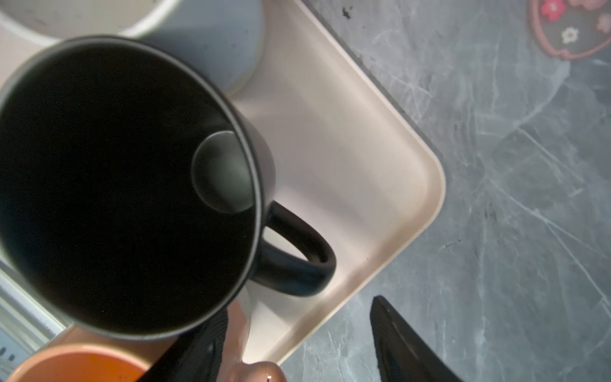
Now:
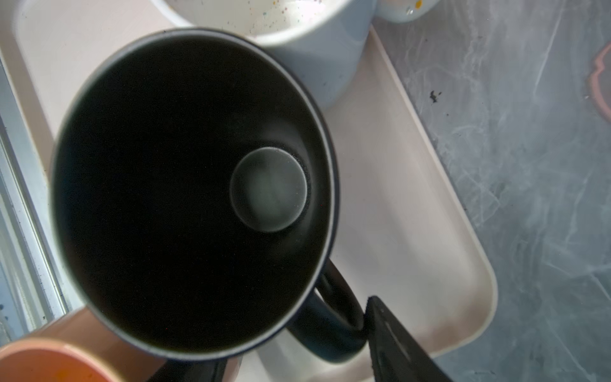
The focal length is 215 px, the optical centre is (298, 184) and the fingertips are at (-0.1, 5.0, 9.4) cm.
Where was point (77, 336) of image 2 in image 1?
[88, 338]
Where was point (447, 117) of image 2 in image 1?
[364, 29]
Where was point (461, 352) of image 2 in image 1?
[430, 234]
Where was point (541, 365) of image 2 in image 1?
[495, 219]
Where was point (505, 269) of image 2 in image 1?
[449, 151]
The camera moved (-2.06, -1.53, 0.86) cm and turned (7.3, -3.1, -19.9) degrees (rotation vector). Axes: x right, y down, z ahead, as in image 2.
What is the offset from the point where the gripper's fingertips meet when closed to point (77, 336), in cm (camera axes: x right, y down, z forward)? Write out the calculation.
In image 1: (88, 338)
Lens distortion: small
Without the rotation = (88, 338) rotated by (-7.3, 3.1, 19.9) degrees = (50, 288)
Disparity in y = 288 − 336 = -48 px
Pixels from centre = 288 − 184 = 104 px
Depth = (focal length × move down − pixels from centre × move ahead) ÷ disparity = (215 × (-1.53) − 104 × 0.86) ÷ (-48) = (-328.95 − 89.44) ÷ (-48) = -418.39 ÷ (-48) = 8.7 cm
Right of the camera ≈ -9.0 cm
Down from the camera ≈ 5.8 cm
Offset = (right, down, depth) − fingertips = (-9.0, 5.8, 8.7) − (-0.1, 5.0, 9.4) = (-8.9, 0.8, -0.7) cm
Between the fingers? no
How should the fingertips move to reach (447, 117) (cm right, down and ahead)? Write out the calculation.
In image 1: (364, 29)
Lens distortion: small, but non-square pixels can throw off triangulation
Depth ≈ 15.0 cm
Right of the camera ≈ 10.5 cm
Down from the camera ≈ -4.4 cm
Offset = (right, down, depth) − fingertips = (10.5, -4.4, 15.0) − (-0.1, 5.0, 9.4) = (10.6, -9.4, 5.6) cm
Between the fingers? no
